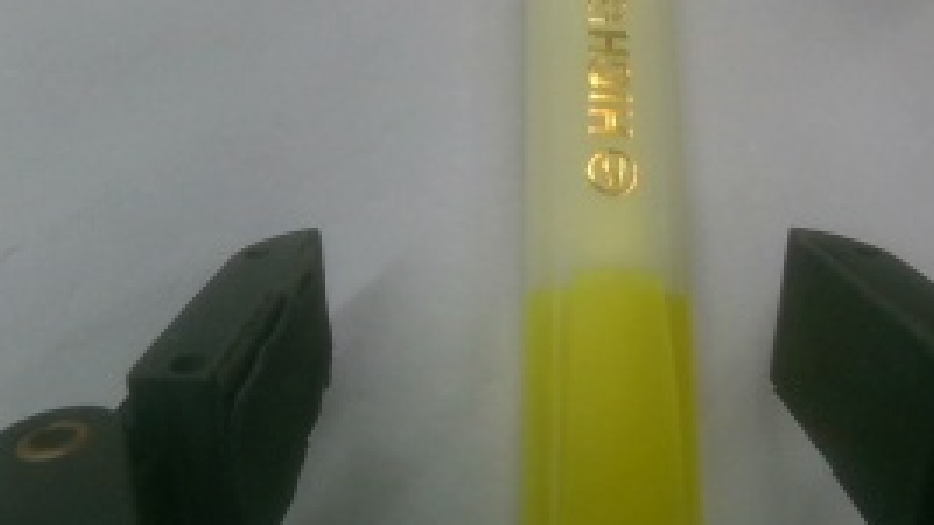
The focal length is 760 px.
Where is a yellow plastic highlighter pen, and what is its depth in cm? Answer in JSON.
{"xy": [610, 250], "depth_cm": 11.1}
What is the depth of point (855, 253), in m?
0.089
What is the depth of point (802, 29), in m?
0.144
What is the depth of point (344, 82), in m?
0.134
